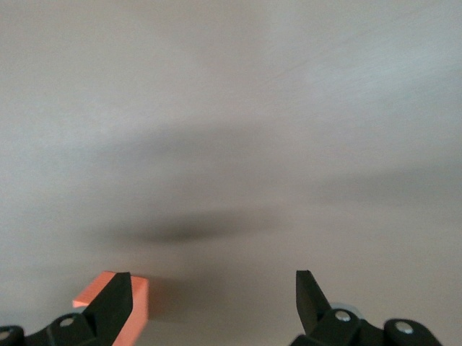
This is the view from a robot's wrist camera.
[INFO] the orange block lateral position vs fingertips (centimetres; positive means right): -10.1
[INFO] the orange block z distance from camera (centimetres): 33.0
